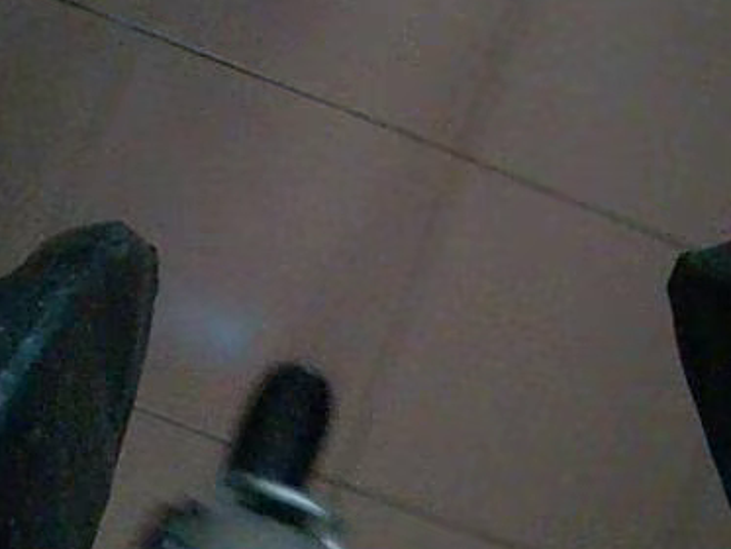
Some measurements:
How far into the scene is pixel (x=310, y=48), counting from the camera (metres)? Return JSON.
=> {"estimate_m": 0.667}
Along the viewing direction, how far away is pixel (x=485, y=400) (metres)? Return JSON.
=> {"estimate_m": 0.701}
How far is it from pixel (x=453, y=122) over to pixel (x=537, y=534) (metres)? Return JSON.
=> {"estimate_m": 0.365}
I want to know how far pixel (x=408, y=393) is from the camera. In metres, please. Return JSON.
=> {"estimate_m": 0.689}
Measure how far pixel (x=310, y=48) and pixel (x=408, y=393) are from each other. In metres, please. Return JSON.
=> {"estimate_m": 0.307}
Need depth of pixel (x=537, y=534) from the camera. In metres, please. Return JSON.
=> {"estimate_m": 0.709}
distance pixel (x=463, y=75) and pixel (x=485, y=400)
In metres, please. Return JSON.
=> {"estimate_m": 0.285}
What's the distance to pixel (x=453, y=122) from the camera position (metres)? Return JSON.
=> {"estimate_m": 0.691}
